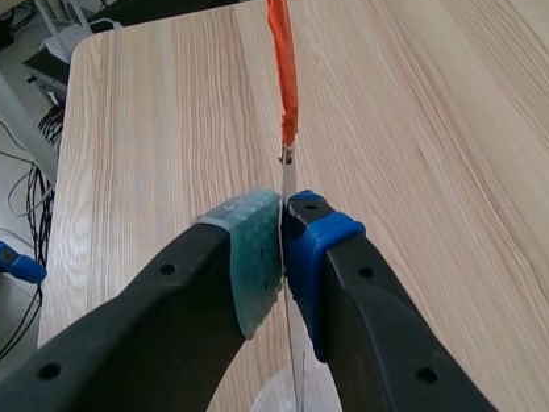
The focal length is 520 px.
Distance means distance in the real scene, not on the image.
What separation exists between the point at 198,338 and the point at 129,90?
1.811ft

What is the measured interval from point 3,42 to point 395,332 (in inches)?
92.40

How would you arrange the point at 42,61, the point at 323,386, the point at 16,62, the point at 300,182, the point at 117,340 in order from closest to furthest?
the point at 117,340 < the point at 323,386 < the point at 300,182 < the point at 42,61 < the point at 16,62

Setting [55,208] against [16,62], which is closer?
[55,208]

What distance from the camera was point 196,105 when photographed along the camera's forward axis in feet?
1.857

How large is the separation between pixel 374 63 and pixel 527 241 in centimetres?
26.7

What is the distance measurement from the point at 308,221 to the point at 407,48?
1.699 ft

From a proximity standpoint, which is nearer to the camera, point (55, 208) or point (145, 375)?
point (145, 375)

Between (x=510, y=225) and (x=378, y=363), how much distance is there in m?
0.388

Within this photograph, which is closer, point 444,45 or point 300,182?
point 300,182

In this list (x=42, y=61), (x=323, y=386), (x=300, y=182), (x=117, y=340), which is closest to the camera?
(x=117, y=340)

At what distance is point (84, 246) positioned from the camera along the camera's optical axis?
1.556 feet

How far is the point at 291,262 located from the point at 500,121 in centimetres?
43.2

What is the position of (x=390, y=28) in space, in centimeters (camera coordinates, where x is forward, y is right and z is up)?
(59.7, 13.7, 21.1)

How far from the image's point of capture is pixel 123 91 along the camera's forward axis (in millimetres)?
602

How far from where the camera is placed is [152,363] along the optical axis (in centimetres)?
7.9

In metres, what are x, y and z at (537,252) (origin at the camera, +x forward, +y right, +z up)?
(0.391, 0.210, -0.037)

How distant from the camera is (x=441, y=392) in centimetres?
6.1

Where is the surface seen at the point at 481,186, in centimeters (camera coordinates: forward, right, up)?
(44.0, 18.3, 1.7)

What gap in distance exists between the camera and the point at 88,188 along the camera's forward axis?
20.39 inches

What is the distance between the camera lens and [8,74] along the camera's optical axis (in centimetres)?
193.0

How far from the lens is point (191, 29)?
656 millimetres

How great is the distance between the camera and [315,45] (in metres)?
0.600
